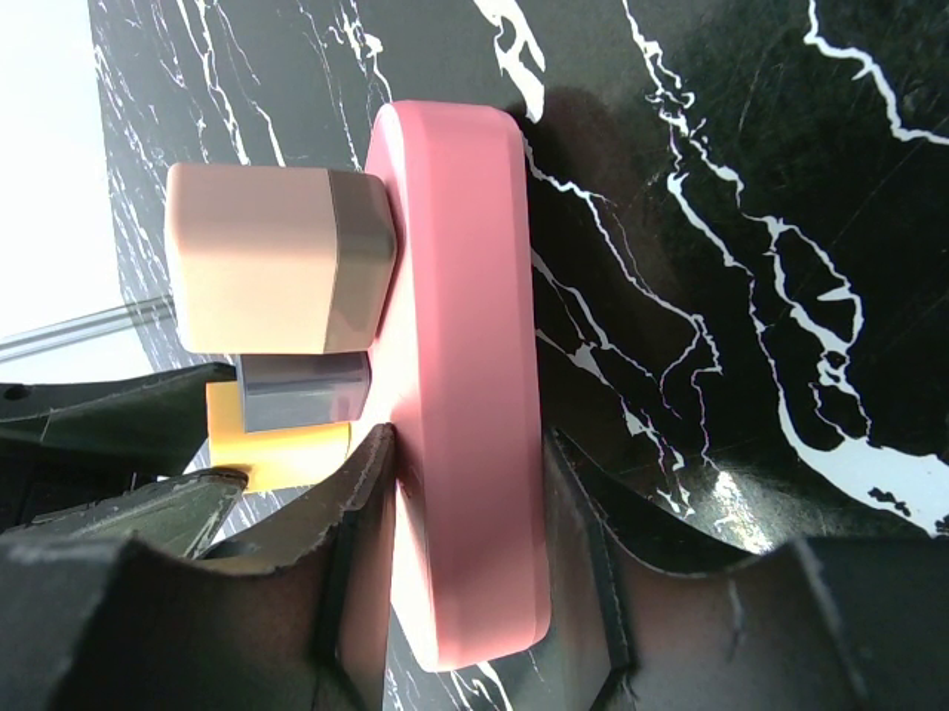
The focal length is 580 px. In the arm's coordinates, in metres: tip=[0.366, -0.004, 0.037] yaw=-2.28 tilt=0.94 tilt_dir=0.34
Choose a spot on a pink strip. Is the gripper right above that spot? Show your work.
Pink strip: pixel (460, 371)
Going straight down, the gripper lands at: (555, 398)
Offset right in the image ≈ 0.009 m, after correcting for the viewing angle (in raw pixels, the point is left of the landing spot)
Offset up in the image ≈ 0.026 m
Image right, in the arm's axes = (cos(yaw), sin(yaw)) = (cos(-2.28), sin(-2.28)) = (-0.651, -0.759)
Image up, in the arm's axes = (-sin(yaw), cos(yaw)) = (0.759, -0.651)
Move = offset right * image right + offset up * image up = 0.009 * (-0.651, -0.759) + 0.026 * (0.759, -0.651) = (0.014, -0.024) m
New position = tip + move = (0.366, -0.004) + (0.014, -0.024) = (0.380, -0.028) m
Length of the move = sqrt(0.014^2 + (-0.024)^2) = 0.028 m
Lined up (within 0.02 m)? 0.028 >= 0.02, so no
